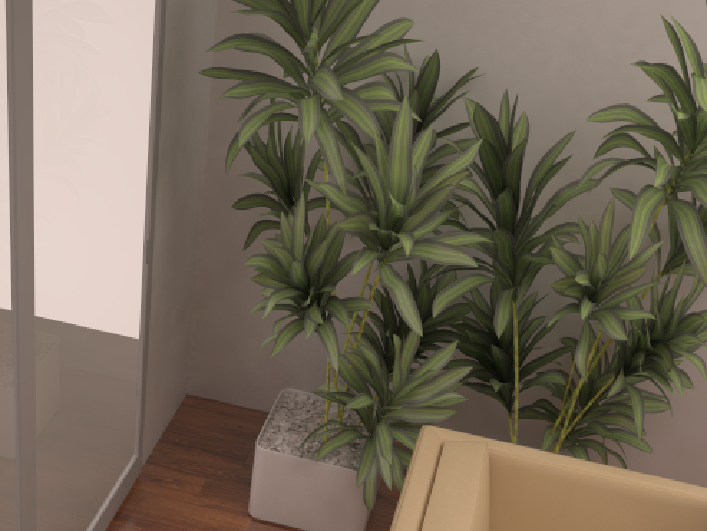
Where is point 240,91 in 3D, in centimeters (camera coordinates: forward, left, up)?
(363, 32, 47)

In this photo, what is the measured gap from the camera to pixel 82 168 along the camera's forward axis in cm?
338

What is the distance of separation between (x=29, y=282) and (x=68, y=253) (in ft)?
0.91

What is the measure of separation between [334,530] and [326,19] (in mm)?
1737

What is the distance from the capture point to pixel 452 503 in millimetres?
3289

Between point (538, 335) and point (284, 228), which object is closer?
point (284, 228)

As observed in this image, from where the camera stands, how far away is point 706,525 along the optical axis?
355 centimetres

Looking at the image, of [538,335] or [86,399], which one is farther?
[538,335]

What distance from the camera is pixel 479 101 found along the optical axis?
439 cm

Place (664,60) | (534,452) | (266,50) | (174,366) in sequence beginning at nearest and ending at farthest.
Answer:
1. (534,452)
2. (266,50)
3. (664,60)
4. (174,366)

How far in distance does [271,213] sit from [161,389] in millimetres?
990

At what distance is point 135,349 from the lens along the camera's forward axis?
4202 millimetres

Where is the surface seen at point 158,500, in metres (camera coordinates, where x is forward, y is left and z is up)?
(4.45, 0.70, -0.83)

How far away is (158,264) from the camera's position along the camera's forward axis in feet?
14.2

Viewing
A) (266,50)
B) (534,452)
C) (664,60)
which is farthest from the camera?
(664,60)

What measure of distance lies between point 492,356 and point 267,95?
45.4 inches

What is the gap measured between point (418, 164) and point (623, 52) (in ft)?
2.98

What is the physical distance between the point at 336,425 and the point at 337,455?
213mm

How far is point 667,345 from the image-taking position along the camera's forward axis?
3.88 m

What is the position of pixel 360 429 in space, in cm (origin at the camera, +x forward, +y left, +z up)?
(452, -3, -58)

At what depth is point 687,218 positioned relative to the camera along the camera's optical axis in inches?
142

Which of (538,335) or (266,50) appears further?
(538,335)

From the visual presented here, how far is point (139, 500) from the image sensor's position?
175 inches
